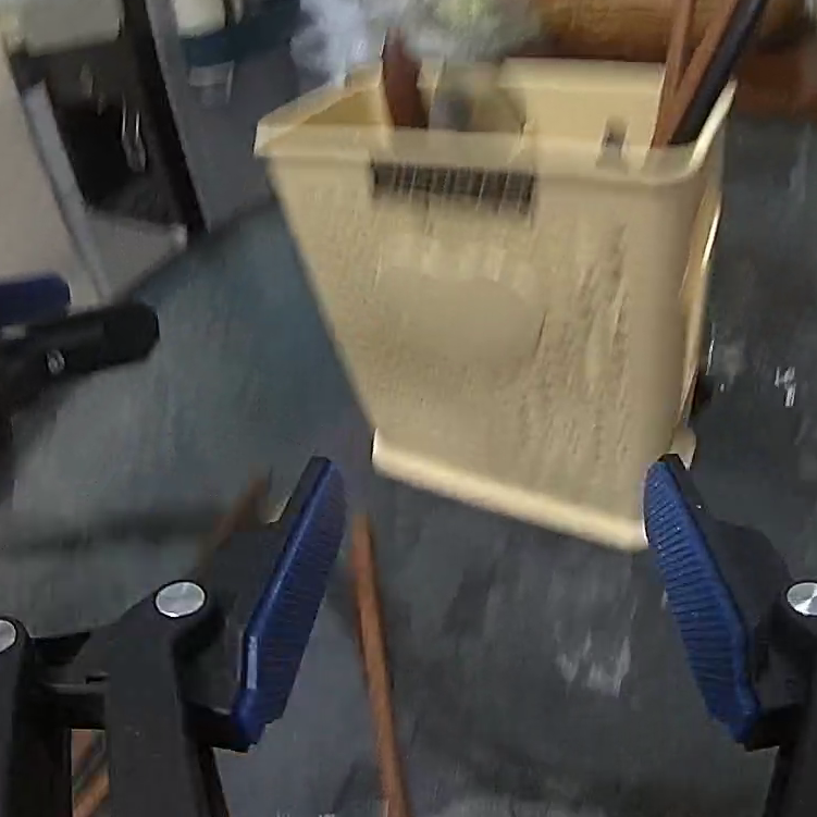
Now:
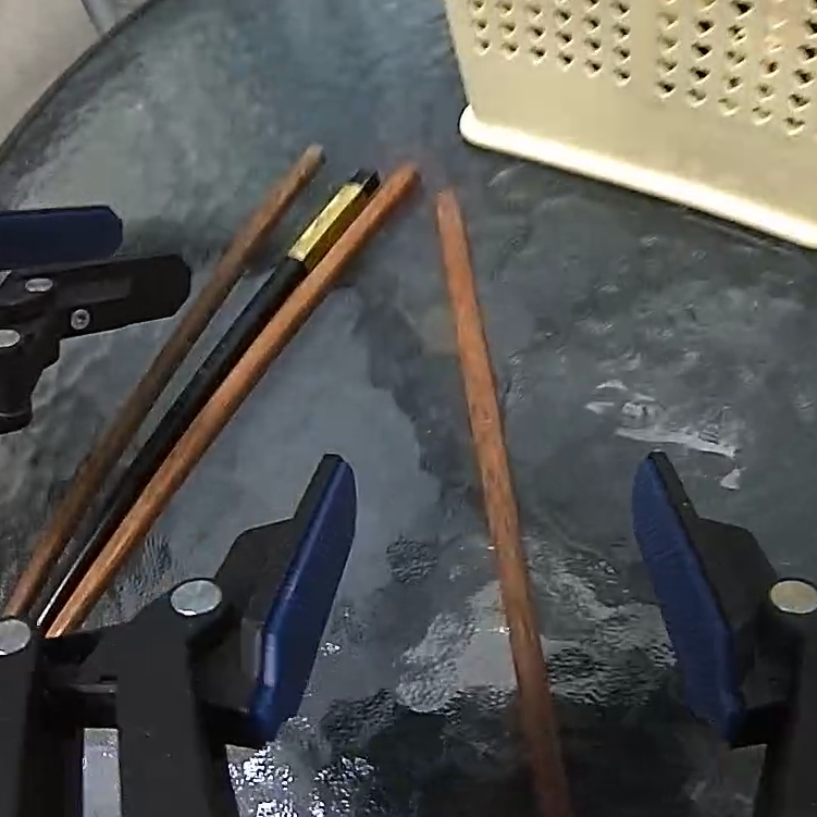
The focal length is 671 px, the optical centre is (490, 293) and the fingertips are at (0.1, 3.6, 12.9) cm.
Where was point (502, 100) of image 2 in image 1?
[401, 432]
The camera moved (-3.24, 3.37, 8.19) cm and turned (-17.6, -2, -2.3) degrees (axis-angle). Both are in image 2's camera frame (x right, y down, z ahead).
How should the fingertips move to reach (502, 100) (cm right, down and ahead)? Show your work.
Same point in image 1: (401, 432)
Lens distortion: too large to triangulate
Depth by eye ≈ 20.6 cm
Right of the camera ≈ 0.4 cm
Down from the camera ≈ -6.1 cm
Offset = (right, down, depth) - fingertips = (0.4, -6.1, 20.6) - (0.1, 3.6, 12.9) = (0.3, -9.7, 7.7) cm
Between the fingers? no
